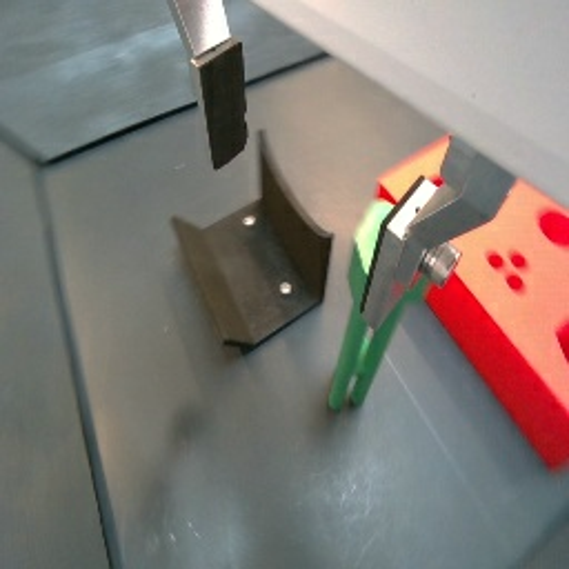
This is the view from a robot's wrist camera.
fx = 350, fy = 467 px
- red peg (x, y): no red peg in this image
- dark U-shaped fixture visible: yes
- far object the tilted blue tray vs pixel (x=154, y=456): not in the image
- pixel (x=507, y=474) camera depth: 10.6 in
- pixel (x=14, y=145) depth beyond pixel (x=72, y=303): 2.9 in
